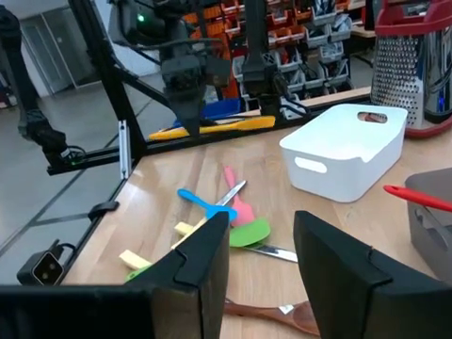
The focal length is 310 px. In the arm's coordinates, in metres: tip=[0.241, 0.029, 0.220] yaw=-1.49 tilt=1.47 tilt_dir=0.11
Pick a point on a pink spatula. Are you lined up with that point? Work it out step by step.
Pink spatula: pixel (245, 217)
Going straight down, the gripper lands: below the image
Offset right in the image ~ -0.044 m
Offset up in the image ~ 0.307 m
Image right, in the arm's axes = (cos(yaw), sin(yaw)) = (cos(-1.49), sin(-1.49)) = (0.081, -0.997)
Image up, in the arm's axes = (-sin(yaw), cos(yaw)) = (0.997, 0.081)
Move = offset right * image right + offset up * image up = -0.044 * (0.081, -0.997) + 0.307 * (0.997, 0.081) = (0.303, 0.069) m
Goal = tip + move = (0.241, 0.029) + (0.303, 0.069) = (0.544, 0.098) m
Length of the move = sqrt(0.303**2 + 0.069**2) = 0.311 m
Lined up (within 0.02 m)? 0.311 >= 0.02, so no
